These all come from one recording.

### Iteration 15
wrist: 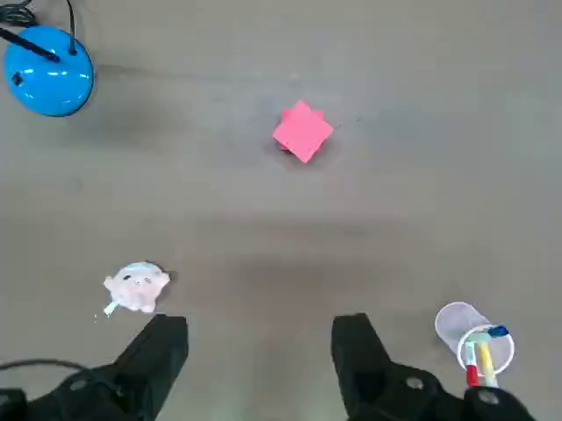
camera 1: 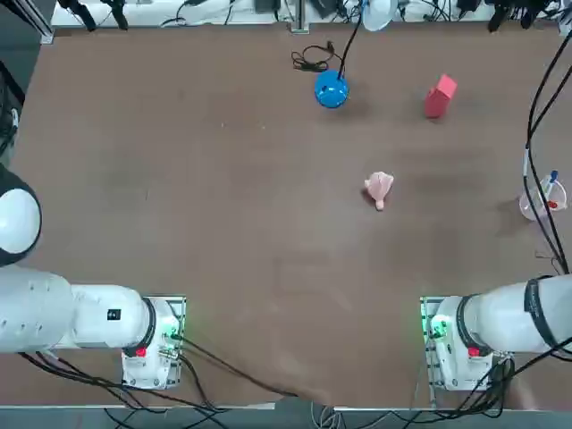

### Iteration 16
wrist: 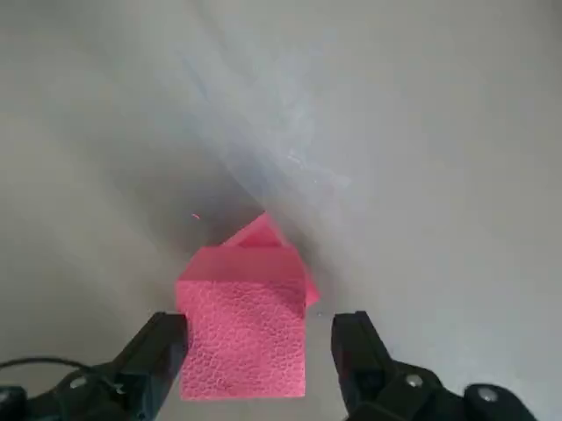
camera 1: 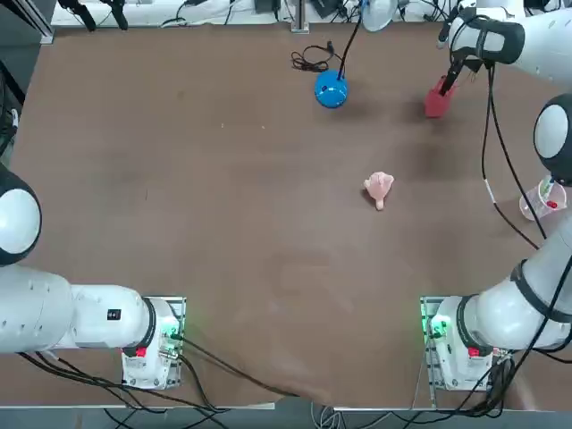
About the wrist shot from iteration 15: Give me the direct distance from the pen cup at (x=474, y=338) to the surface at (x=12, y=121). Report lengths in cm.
86.8 centimetres
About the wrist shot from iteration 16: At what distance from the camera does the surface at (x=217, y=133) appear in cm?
25.8 centimetres
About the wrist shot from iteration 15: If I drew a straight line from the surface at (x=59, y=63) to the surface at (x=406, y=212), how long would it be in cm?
62.5 centimetres
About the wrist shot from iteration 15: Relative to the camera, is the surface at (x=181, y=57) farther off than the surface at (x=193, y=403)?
No
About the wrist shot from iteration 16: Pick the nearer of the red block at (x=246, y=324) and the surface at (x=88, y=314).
The red block at (x=246, y=324)
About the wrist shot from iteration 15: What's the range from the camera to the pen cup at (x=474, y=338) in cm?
57.1 centimetres
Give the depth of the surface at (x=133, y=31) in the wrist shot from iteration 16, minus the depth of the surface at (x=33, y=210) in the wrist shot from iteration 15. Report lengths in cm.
-35.4 centimetres
